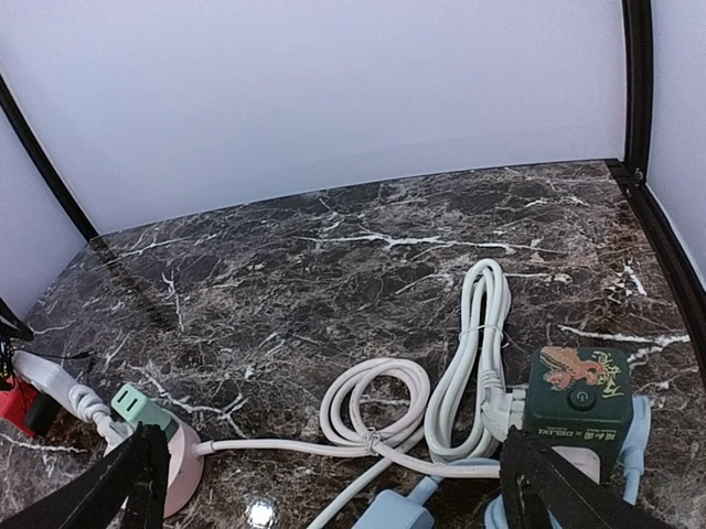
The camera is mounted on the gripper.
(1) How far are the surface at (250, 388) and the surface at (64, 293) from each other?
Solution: 598 millimeters
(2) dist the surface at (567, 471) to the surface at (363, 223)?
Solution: 416 millimeters
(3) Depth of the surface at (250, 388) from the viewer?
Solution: 326 millimeters
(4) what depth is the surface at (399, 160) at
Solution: 539 millimeters
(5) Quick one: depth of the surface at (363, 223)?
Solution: 469 millimeters
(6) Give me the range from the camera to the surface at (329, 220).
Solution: 497 millimeters
